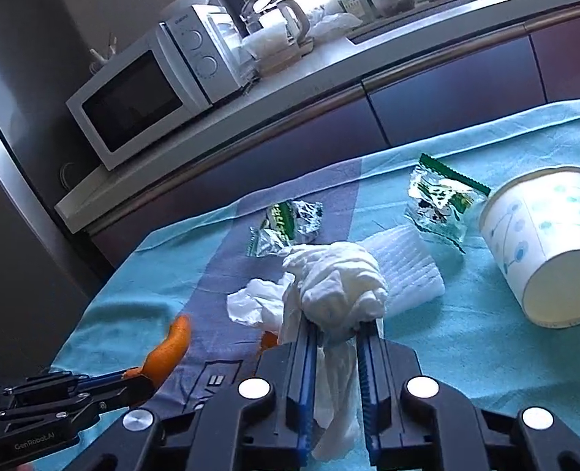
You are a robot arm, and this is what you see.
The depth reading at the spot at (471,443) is 2 inches.
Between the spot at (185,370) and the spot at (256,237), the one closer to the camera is the spot at (185,370).
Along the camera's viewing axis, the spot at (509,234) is 7 inches out.
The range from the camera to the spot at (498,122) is 13 inches.
